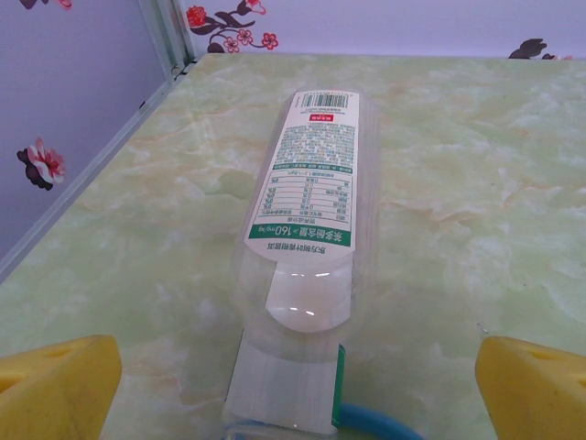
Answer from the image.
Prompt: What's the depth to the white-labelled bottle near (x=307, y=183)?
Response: about 15.7 cm

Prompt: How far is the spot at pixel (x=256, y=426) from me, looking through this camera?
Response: about 14.9 cm

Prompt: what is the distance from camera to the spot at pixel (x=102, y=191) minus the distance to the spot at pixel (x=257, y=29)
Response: about -16.0 cm

